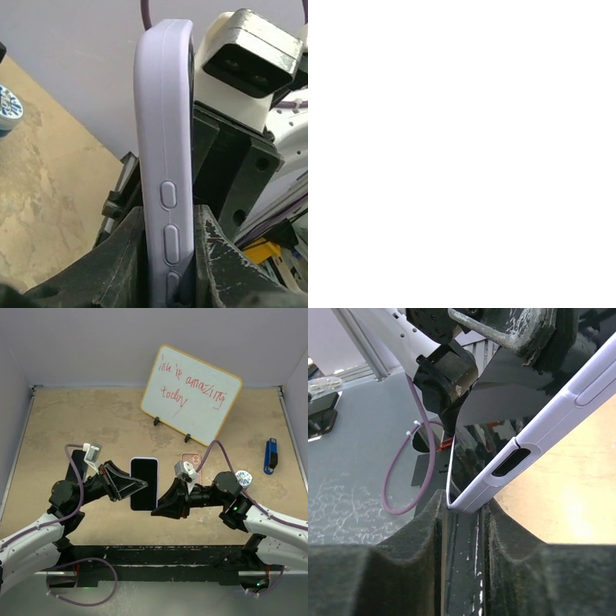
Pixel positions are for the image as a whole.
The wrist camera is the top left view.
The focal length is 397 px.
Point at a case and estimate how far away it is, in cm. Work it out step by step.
Pixel: (165, 133)
Endpoints: (141, 191), (191, 190)
Apparent size = sqrt((191 - 141)^2 + (191 - 190)^2) = 50 px
Physical size ≈ 1.2 cm
Depth = focal length * physical size / apparent size = 397 * 1.2 / 50 = 9.5 cm
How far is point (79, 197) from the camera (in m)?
0.59
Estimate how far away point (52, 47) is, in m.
0.73
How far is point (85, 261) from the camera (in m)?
0.09
